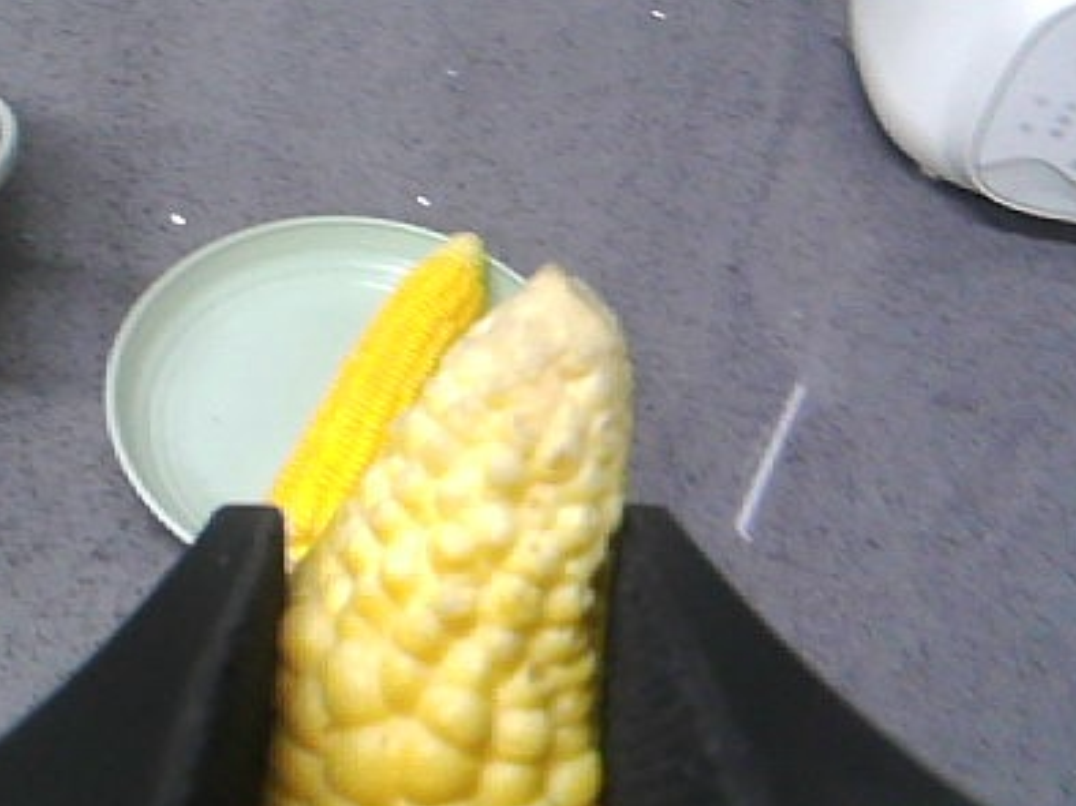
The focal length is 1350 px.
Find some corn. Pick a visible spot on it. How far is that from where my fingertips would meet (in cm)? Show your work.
Where the fingertips would meet: pixel (448, 607), depth ~ 12.0 cm
Corn: pixel (432, 782), depth ~ 9.3 cm
Ahead = object depth - fingertip depth = 9.3 - 12.0 = -2.7 cm
Right of the fingertips ~ -0.1 cm
Down from the fingertips ~ 0.5 cm
Distance = sqrt(ahead**2 + right**2 + down**2) = sqrt((-2.7)**2 + (-0.1)**2 + 0.5**2) = 2.7 cm
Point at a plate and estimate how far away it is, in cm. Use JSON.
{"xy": [225, 353], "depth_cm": 57.0}
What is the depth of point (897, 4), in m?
0.726
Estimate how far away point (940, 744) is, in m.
0.497
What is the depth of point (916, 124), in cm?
70.9
